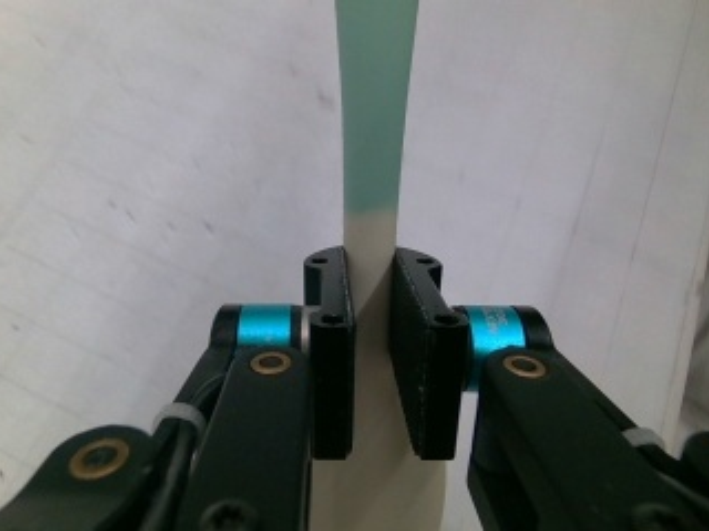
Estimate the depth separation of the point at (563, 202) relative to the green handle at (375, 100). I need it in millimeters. It's 113 millimeters deeper.
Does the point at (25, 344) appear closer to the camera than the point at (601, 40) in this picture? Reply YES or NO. YES
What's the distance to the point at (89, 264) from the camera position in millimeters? Looks like 171 millimeters.
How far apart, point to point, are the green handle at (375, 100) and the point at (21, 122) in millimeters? Roughly 177 millimeters in a straight line.
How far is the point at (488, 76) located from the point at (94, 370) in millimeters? Around 198 millimeters, point to point.
